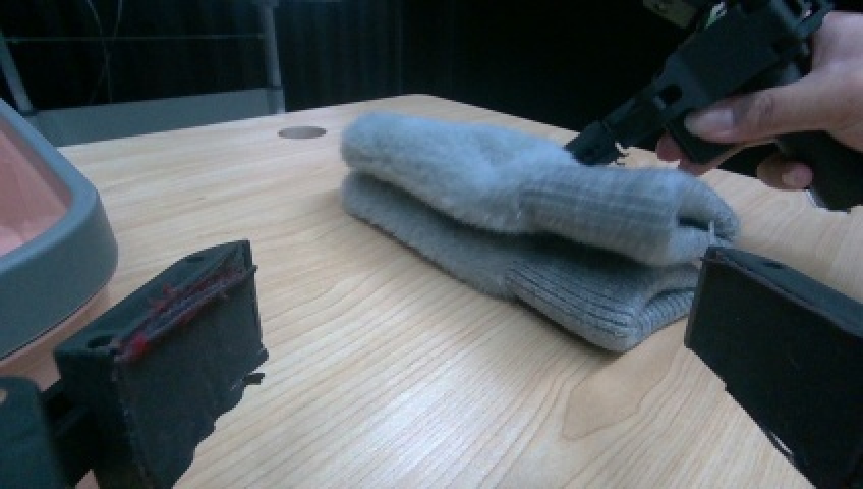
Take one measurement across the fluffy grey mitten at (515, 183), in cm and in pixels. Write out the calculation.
Real span ~ 21.5 cm
Edges: (343, 141), (733, 236)
Span in the image = sqrt((733 - 343)**2 + (236 - 141)**2) = 401 px
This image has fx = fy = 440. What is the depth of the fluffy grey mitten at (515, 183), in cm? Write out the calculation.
Distance from the camera = focal length * real span / span in the image = 440 * 21.5 / 401 = 23.6 cm
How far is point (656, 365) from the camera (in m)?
0.186
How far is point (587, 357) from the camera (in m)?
0.190
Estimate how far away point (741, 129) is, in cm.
19.3
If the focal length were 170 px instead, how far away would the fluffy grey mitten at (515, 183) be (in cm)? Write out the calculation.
Distance from the camera = focal length * real span / span in the image = 170 * 21.5 / 401 = 9.1 cm
